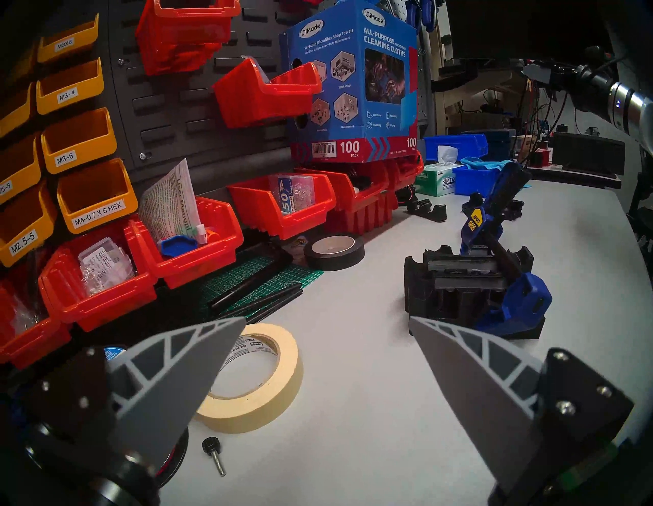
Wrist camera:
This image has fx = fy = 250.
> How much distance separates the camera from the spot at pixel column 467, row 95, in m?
Roughly 0.951 m from the viewpoint.
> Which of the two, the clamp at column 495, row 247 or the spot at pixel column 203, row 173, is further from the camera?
The spot at pixel column 203, row 173 sits farther back.
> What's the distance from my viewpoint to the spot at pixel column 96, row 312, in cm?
Maybe 19.9 cm.
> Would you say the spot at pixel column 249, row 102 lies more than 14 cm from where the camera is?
Yes.
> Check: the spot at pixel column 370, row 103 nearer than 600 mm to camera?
Yes.
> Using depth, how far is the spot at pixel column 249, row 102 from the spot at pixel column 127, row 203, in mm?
Just about 211 mm.
